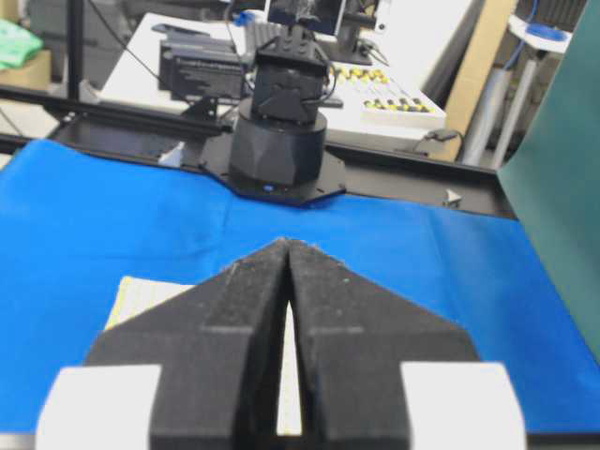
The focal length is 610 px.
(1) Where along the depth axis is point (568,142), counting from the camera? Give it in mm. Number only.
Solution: 656
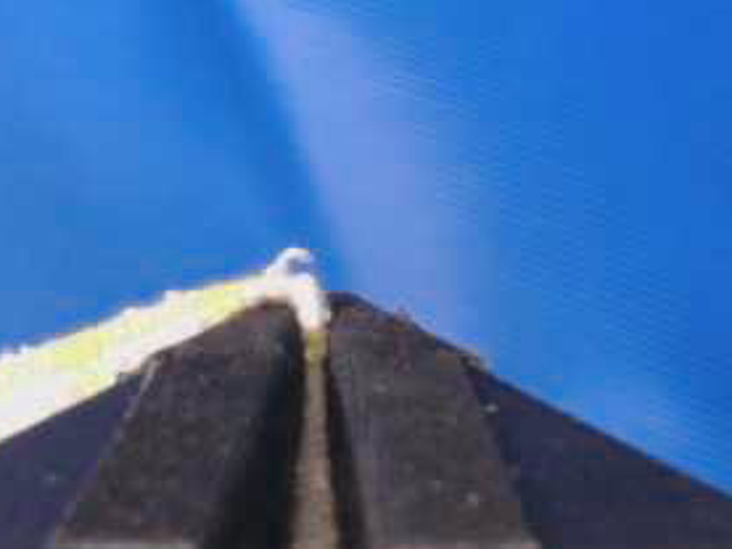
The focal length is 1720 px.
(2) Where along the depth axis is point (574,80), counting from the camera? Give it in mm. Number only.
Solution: 282
